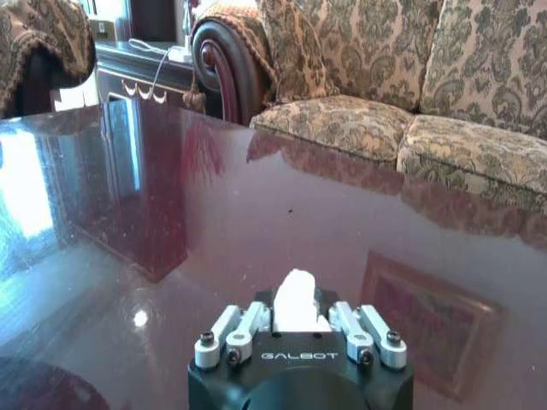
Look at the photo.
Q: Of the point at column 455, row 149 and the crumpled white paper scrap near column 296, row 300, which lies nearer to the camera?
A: crumpled white paper scrap near column 296, row 300
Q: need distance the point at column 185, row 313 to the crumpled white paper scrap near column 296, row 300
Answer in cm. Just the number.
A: 10.1
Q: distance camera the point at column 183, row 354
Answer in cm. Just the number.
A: 19.3
